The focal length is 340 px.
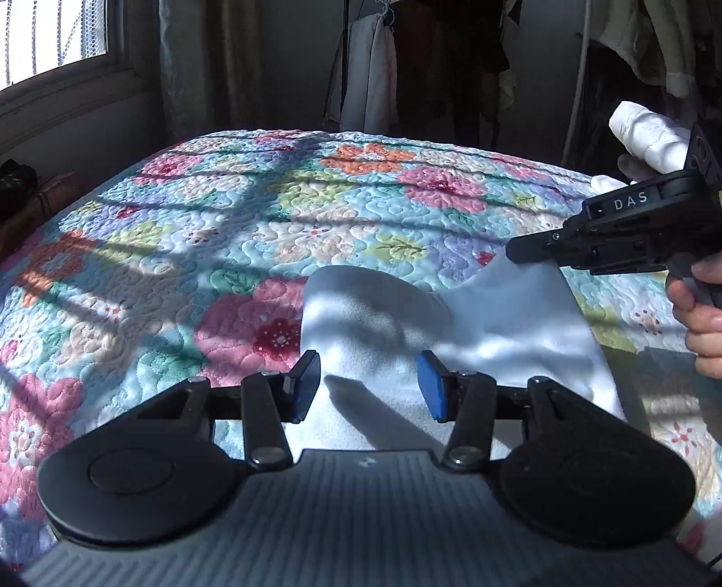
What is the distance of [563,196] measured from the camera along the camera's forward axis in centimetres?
56.6

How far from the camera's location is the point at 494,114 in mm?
930

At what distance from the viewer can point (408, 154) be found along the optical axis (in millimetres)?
668

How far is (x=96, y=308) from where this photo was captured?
291mm

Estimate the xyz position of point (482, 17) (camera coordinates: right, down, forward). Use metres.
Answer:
(0.348, -0.772, 0.727)

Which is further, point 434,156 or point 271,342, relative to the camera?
point 434,156

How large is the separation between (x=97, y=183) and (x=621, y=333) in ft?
4.29

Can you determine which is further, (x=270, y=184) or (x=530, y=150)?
(x=530, y=150)

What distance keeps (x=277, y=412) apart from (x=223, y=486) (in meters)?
0.03

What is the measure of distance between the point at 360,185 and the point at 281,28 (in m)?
1.02

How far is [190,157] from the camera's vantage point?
0.67 meters

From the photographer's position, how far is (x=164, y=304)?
30.6 centimetres

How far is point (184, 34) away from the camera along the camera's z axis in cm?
76.6

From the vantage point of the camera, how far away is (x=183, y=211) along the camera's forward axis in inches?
18.41

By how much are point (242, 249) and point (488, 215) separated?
348 millimetres

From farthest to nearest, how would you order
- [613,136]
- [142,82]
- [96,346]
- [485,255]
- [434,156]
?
[142,82] → [613,136] → [434,156] → [485,255] → [96,346]

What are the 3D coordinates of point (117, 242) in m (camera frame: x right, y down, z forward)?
(-0.363, -0.053, 0.395)
